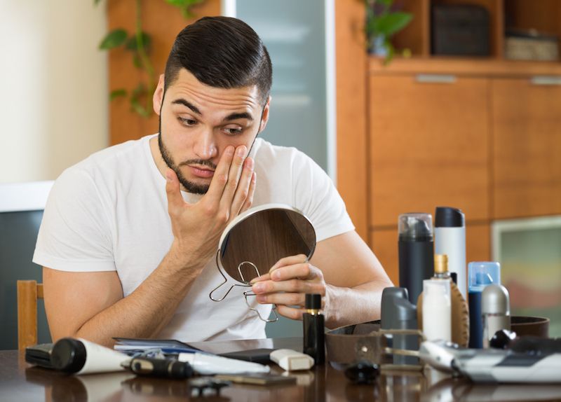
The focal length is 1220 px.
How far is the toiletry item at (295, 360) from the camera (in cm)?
175.6
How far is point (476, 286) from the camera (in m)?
1.87
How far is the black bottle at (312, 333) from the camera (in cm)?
181.2
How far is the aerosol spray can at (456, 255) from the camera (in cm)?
185.9
